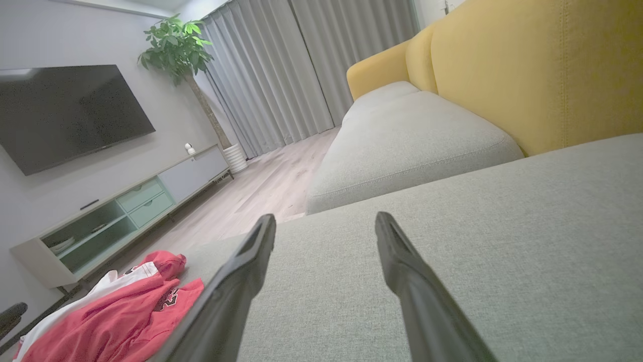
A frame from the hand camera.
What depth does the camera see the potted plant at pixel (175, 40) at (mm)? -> ~2790 mm
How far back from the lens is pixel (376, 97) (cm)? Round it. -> ~192 cm
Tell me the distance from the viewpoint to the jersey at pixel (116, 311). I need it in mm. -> ~331 mm
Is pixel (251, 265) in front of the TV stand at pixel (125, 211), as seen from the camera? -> yes
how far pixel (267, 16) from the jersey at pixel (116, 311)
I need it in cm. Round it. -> ~399 cm
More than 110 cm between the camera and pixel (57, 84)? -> yes
